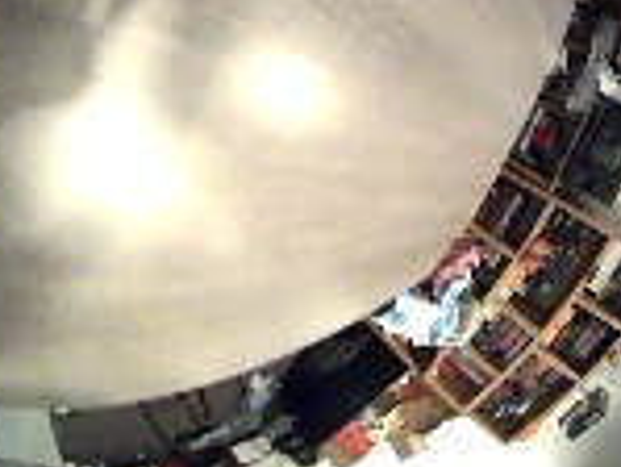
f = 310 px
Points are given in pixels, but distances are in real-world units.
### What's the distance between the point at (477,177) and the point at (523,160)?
About 1.60 meters

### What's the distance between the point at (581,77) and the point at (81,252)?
About 2.28 meters

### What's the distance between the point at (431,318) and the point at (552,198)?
About 0.93 meters

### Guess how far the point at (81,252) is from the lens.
About 0.14 meters

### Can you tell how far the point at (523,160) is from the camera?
About 1.57 meters

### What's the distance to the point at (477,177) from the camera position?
About 0.37 meters

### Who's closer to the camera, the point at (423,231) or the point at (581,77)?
The point at (423,231)

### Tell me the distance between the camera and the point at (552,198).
About 1.42 meters

